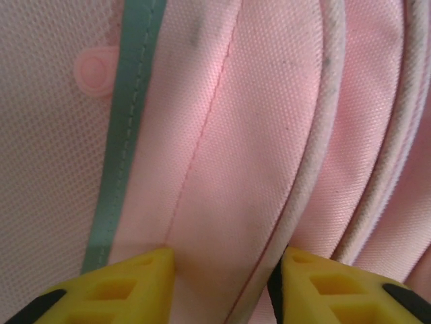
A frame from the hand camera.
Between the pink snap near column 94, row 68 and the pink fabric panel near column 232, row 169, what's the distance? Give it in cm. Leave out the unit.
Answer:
5.0
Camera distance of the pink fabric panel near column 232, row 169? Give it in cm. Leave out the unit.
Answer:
7.8
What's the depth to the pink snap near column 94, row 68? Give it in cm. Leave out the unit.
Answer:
7.7
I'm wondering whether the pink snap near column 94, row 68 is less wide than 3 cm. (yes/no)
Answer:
Yes
